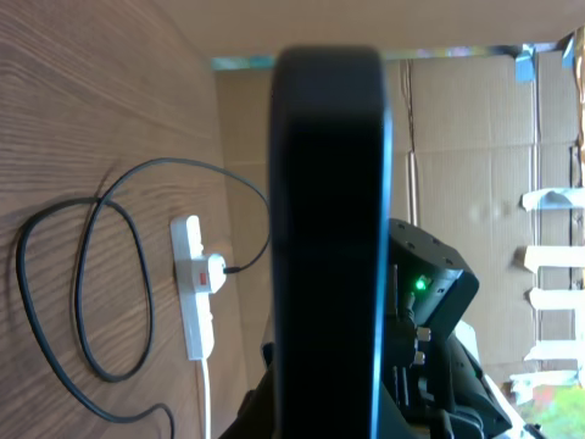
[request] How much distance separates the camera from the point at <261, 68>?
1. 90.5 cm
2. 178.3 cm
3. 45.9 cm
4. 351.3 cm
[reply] 1
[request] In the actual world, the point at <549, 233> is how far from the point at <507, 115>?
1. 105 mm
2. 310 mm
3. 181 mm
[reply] 2
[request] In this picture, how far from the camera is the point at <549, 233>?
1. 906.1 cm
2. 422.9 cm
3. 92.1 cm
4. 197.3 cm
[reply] 3
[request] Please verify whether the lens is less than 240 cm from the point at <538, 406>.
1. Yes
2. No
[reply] 1
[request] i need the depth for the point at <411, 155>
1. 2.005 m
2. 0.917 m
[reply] 2
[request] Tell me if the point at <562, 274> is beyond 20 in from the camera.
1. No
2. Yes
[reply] 2
